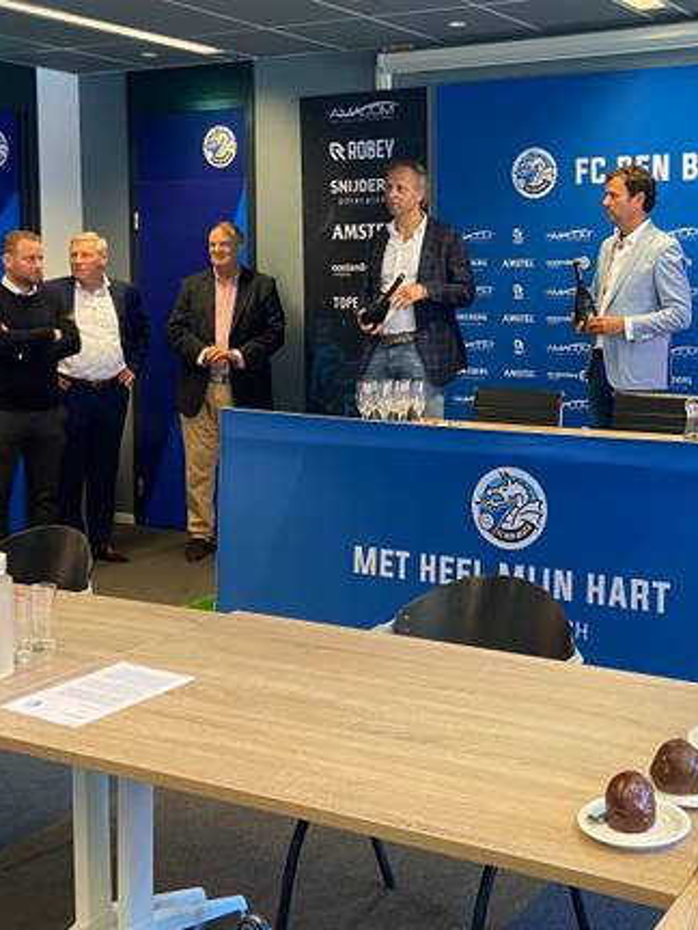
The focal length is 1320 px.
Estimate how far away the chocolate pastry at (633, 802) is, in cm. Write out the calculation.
Edges: (630, 769), (630, 834)
True span ≈ 8.0 cm
Span in the image = 834 - 769 = 65 px
Depth = focal length · true span / span in the image = 1320 · 8.0 / 65 = 162.5 cm
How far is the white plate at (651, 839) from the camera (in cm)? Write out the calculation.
Edges: (576, 824), (692, 824)
True span ≈ 14.6 cm
Span in the image = 692 - 576 = 116 px
Depth = focal length · true span / span in the image = 1320 · 14.6 / 116 = 166.1 cm
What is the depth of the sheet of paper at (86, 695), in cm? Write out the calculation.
Edges: (2, 707), (193, 677)
True span ≈ 32.2 cm
Span in the image = √((193 - 2)² + (707 - 677)²) = 193 px
Depth = focal length · true span / span in the image = 1320 · 32.2 / 193 = 220.2 cm
